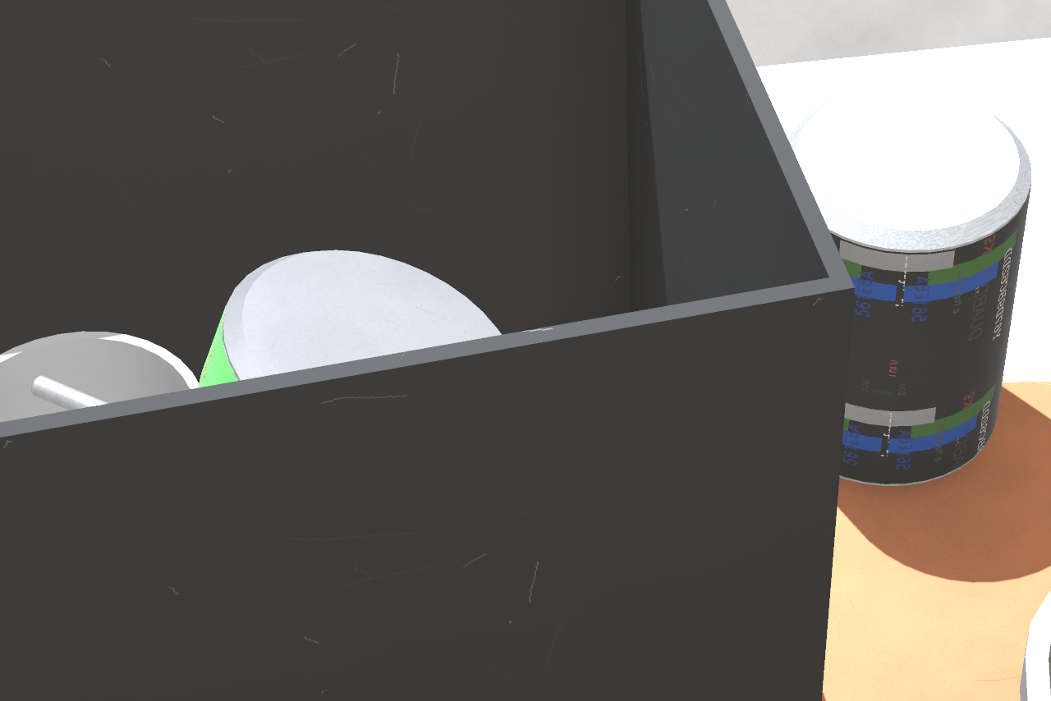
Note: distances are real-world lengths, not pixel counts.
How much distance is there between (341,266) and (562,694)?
0.139 metres

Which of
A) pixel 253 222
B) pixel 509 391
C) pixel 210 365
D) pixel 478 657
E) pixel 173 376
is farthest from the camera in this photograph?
pixel 253 222

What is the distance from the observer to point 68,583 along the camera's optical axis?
513mm

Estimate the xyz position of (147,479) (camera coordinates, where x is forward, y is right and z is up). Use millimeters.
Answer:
(495, -80, -27)

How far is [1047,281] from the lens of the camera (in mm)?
815

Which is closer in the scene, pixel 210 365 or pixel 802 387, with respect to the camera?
pixel 802 387

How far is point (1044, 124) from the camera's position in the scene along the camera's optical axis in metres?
0.874

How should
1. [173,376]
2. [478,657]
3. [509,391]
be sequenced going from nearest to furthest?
[509,391]
[478,657]
[173,376]

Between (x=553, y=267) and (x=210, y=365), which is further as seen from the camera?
(x=553, y=267)

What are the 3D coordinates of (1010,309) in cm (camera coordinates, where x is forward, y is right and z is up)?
(71.9, 14.9, 1.2)

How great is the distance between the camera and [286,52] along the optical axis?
668 millimetres

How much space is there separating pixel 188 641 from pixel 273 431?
69mm

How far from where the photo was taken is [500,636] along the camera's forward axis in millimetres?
557

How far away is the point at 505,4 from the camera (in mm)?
672

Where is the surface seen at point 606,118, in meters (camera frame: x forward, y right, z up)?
(0.710, 0.025, 0.070)

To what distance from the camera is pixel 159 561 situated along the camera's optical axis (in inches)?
20.23

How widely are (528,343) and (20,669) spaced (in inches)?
5.59

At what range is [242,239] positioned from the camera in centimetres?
71.4

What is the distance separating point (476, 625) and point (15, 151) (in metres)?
0.219

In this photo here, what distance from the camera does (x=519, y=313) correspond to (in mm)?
760

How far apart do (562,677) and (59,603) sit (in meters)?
0.128

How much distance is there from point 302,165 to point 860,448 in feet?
0.642

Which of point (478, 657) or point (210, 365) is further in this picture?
point (210, 365)
